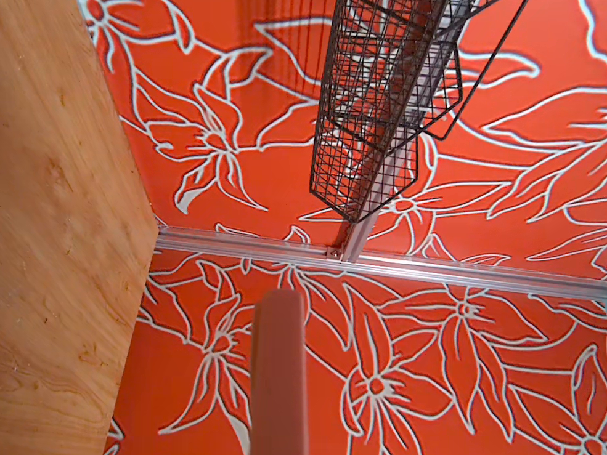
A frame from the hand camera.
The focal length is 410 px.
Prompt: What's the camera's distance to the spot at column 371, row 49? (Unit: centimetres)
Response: 50.4 centimetres

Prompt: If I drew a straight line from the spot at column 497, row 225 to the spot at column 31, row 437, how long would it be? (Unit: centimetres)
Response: 75.7 centimetres

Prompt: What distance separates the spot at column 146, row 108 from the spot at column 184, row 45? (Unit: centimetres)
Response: 12.2 centimetres

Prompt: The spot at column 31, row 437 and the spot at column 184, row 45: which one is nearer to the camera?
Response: The spot at column 31, row 437

